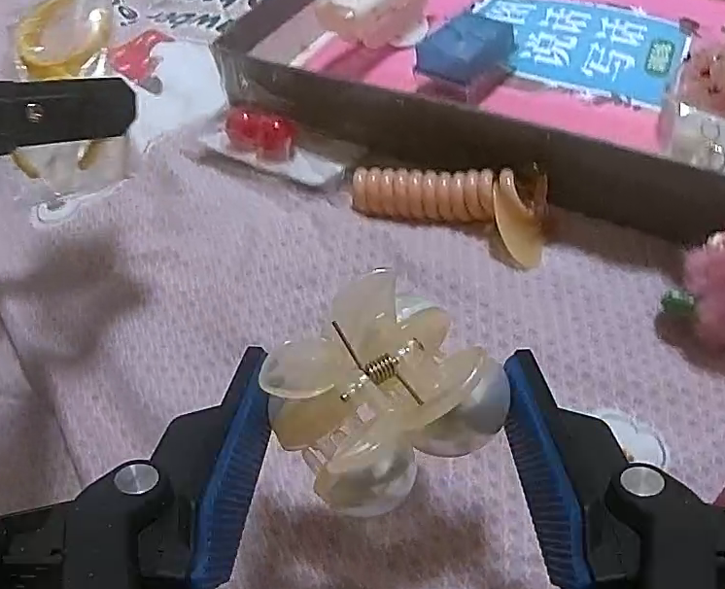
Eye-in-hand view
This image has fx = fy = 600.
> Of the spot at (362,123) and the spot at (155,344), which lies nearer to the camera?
spot at (155,344)
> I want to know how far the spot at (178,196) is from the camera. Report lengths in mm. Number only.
243
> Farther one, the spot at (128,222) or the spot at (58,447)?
spot at (128,222)
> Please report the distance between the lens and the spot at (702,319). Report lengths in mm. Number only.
158
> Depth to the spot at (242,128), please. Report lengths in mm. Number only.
245
